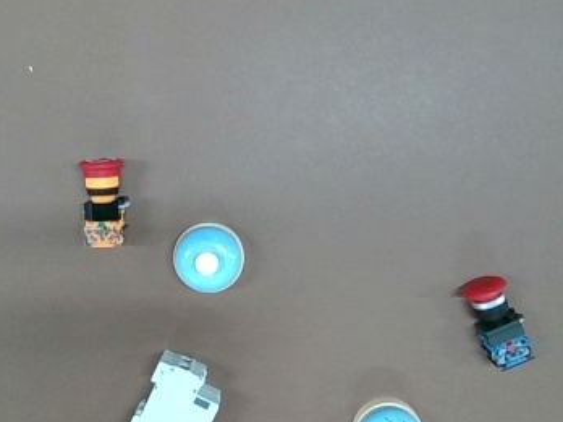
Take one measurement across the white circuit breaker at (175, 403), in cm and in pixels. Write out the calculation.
Physical size ≈ 6.1 cm
Edges: (151, 391), (212, 421)
Apparent size = √((212 − 151)² + (421 − 391)²) = 68 px
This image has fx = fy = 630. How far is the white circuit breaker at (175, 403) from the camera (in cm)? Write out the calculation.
Distance = focal length × physical size ÷ apparent size = 630 × 6.1 ÷ 68 = 56.5 cm
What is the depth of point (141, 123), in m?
0.566
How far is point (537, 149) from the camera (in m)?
0.554
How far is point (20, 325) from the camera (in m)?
0.592
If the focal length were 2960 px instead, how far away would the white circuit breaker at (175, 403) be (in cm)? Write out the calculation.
Distance = focal length × physical size ÷ apparent size = 2960 × 6.1 ÷ 68 = 265.5 cm
